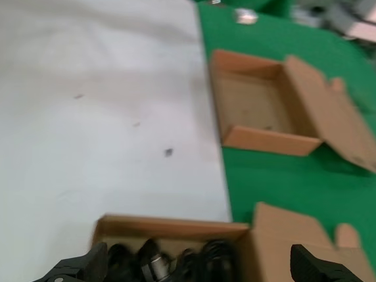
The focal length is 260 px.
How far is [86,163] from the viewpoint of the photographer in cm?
37.6

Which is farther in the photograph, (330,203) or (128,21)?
(128,21)

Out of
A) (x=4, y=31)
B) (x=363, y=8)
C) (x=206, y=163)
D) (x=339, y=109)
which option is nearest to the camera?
(x=206, y=163)

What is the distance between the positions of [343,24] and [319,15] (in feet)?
1.989

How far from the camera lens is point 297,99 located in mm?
559

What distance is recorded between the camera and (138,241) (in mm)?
321

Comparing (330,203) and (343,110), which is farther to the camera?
(343,110)

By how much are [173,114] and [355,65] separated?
712mm

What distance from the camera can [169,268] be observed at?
0.298 m

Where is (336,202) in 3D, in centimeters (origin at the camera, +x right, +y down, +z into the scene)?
(26.4, 11.0, 46.0)

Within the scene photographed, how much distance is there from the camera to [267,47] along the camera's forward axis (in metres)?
0.764

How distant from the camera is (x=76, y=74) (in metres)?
0.486

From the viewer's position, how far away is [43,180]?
1.125 ft

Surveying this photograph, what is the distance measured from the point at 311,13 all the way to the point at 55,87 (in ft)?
12.006

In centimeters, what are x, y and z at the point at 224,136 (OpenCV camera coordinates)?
(6.5, -0.8, 45.7)

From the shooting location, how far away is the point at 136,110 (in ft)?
1.537

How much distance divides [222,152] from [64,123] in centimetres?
27.0

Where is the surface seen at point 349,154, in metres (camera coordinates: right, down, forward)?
(0.312, 0.025, 0.500)

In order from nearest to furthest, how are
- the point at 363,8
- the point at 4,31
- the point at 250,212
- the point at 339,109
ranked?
the point at 250,212
the point at 4,31
the point at 339,109
the point at 363,8

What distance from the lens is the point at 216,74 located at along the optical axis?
53.5cm

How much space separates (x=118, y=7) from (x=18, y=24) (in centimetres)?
25.8

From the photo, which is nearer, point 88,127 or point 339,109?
point 88,127

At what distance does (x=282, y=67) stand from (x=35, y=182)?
0.568 metres
